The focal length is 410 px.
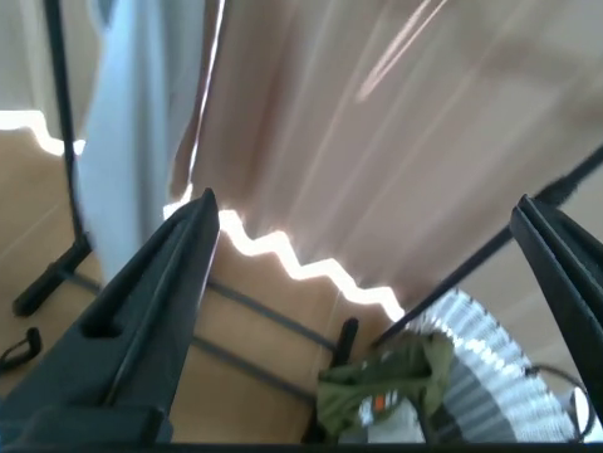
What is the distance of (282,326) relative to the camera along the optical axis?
1.118 m

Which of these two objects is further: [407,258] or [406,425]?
[407,258]

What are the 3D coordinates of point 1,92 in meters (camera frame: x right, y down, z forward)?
(-0.710, -0.319, 1.017)

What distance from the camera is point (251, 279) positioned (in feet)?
3.784

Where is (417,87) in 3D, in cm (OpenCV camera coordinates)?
(21.4, -25.6, 72.8)

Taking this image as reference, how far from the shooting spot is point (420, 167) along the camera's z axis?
87.2 cm

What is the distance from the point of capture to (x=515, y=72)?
65.9 centimetres

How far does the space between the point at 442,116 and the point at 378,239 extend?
42.1 cm

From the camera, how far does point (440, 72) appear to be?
2.278 ft

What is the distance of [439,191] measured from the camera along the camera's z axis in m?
0.913

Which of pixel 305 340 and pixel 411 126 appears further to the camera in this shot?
pixel 305 340

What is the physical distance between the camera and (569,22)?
0.577 meters

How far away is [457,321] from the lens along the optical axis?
816 millimetres

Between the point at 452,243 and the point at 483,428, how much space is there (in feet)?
1.477

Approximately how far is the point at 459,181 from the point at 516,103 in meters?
0.218

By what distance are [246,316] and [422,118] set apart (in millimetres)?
672

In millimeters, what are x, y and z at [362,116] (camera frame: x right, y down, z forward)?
(123, -221, 808)

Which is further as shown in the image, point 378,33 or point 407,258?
point 407,258

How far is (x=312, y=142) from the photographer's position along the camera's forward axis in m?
0.896

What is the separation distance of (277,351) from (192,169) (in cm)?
52.3

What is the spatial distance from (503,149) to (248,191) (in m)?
0.626
